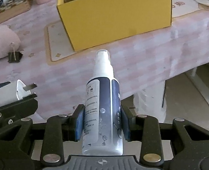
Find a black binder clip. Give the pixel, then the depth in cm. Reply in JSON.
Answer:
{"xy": [15, 56], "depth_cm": 40.7}

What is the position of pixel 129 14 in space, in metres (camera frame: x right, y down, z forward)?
(0.054, -0.148, 0.336)

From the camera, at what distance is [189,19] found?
389mm

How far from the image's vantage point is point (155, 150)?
0.06 metres

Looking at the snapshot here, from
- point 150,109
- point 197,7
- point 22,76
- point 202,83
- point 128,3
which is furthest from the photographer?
point 202,83

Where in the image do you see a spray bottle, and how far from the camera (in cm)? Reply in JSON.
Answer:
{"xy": [102, 110], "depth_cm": 12.5}

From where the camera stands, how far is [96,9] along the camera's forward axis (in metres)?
0.31

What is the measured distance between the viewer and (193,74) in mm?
1158

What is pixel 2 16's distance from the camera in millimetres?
626

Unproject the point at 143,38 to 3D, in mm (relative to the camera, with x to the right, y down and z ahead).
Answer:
(91, -106, 374)

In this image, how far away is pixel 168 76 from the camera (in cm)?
50.3

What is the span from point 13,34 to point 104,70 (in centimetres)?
38.0

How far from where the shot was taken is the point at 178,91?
113.5cm

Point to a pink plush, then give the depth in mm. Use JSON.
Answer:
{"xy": [3, 43], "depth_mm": 398}

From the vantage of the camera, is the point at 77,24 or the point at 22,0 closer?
the point at 77,24

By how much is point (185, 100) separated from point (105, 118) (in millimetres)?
1116

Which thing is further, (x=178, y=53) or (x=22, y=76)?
(x=178, y=53)

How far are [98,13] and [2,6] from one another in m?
0.67

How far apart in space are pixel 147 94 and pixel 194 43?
0.41 metres

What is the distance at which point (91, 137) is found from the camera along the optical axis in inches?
4.39
